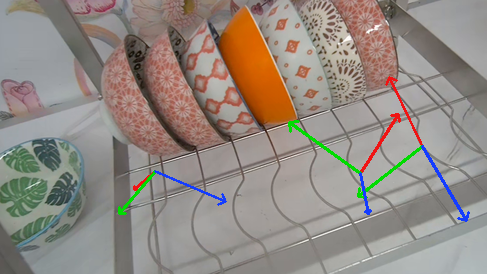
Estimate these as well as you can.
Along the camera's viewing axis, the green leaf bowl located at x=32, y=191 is 0.33 meters out.
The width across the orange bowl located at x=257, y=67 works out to 0.04 meters.
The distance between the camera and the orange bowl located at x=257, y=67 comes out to 0.25 meters.
